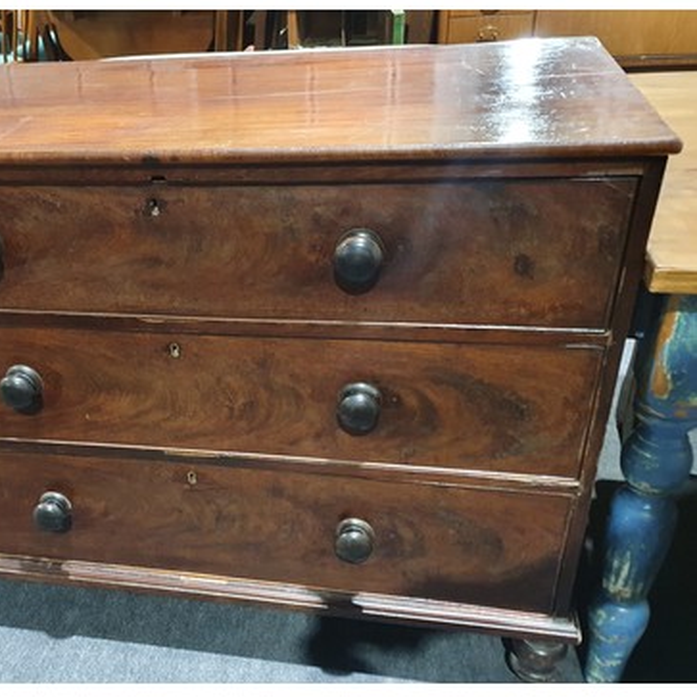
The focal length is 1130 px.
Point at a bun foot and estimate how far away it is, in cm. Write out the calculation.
Position in the image: (534, 659)
Endpoints: (507, 657), (561, 659)
Apparent size = sqrt((561 - 507)^2 + (659 - 657)^2) = 54 px
Real size: about 8.2 cm
Distance = focal length * real size / apparent size = 1130 * 8.2 / 54 = 171.6 cm
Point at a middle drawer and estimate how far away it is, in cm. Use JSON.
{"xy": [231, 394], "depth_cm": 156.2}
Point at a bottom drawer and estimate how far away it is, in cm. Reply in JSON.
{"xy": [235, 523], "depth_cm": 169.3}
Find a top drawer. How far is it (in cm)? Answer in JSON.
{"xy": [233, 246], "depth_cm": 143.9}
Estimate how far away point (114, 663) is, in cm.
185.4
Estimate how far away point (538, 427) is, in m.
1.485
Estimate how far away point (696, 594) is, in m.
1.861
